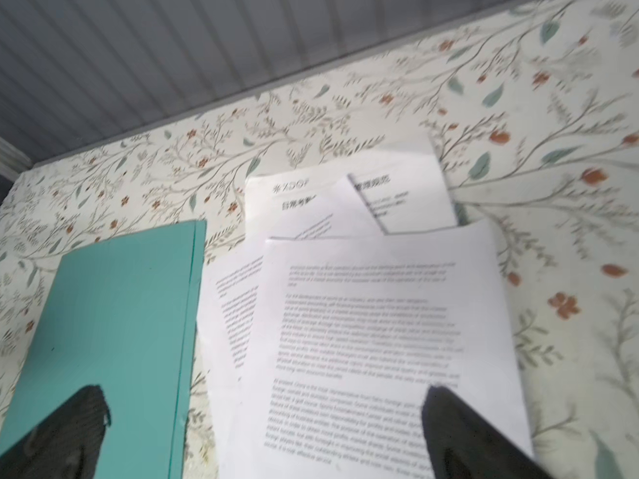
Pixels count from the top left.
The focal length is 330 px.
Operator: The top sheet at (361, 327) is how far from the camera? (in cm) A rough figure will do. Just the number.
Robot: 29
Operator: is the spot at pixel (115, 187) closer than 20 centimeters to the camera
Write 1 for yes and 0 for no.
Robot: 0
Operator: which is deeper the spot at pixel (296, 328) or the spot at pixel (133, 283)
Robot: spot at pixel (133, 283)
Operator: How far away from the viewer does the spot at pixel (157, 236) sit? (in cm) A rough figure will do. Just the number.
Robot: 41
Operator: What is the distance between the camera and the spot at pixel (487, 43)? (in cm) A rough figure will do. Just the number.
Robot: 39
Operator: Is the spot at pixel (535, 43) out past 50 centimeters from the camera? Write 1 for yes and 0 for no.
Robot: 0
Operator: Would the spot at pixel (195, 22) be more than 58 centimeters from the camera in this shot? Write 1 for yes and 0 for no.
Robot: 0
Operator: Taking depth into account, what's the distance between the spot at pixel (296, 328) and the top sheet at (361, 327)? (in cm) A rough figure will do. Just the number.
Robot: 6
